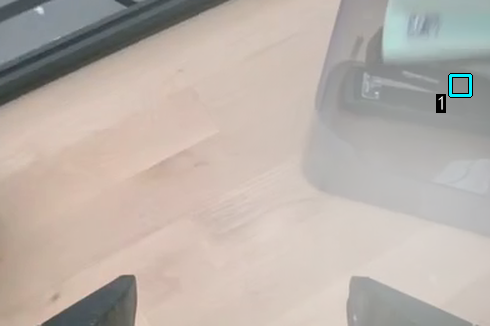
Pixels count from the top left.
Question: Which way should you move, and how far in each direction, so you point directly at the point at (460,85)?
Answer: Shift 15.9 centimeters right and 4.7 centimeters up.

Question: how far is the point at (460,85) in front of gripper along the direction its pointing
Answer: That'd be 18.1 centimeters.

